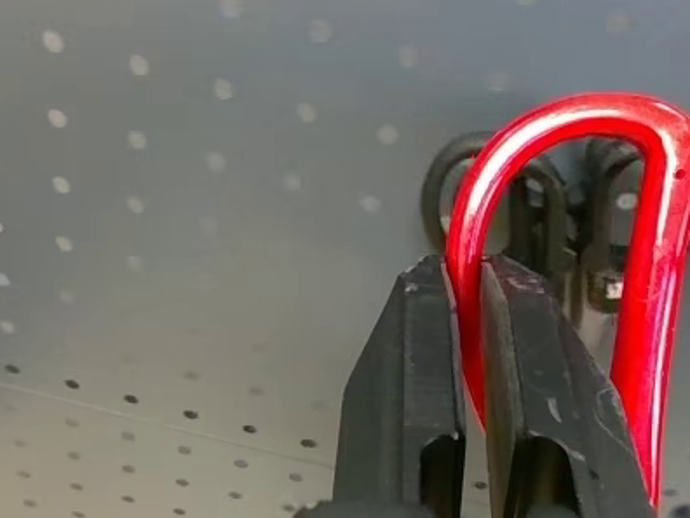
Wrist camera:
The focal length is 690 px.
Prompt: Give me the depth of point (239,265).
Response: around 23.6 cm

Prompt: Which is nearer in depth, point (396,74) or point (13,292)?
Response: point (396,74)

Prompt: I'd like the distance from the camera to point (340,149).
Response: around 20.3 cm

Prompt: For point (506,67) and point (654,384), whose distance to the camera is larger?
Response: point (506,67)

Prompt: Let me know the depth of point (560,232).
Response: around 16.8 cm

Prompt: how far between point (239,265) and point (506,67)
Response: around 11.0 cm

